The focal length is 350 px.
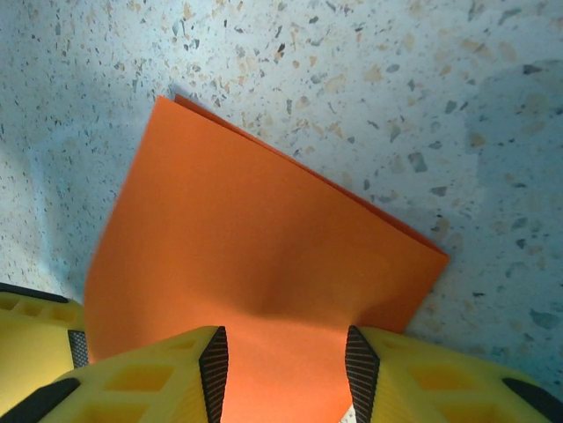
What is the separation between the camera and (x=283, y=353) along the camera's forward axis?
106mm

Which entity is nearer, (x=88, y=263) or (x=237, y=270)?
(x=237, y=270)

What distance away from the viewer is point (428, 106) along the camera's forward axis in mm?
72

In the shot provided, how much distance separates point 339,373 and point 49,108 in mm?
168

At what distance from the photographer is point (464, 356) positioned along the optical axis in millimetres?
70

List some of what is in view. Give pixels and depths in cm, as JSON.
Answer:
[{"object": "paper", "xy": [247, 229], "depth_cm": 10.2}]

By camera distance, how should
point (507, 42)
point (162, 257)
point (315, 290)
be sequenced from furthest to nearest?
point (162, 257) → point (315, 290) → point (507, 42)

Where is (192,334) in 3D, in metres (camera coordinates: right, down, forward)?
(-0.022, 0.029, 0.083)

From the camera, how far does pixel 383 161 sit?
79mm

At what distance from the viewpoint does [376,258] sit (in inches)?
3.31

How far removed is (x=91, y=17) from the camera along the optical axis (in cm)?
12.8

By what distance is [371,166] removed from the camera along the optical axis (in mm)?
81

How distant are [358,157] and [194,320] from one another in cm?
8.3

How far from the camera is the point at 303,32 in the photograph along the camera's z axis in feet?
0.275

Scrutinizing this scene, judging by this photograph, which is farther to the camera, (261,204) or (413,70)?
(261,204)

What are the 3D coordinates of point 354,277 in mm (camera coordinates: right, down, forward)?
(18, 16, 88)

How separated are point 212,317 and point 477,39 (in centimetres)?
10.6

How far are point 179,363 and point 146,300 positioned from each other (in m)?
0.077
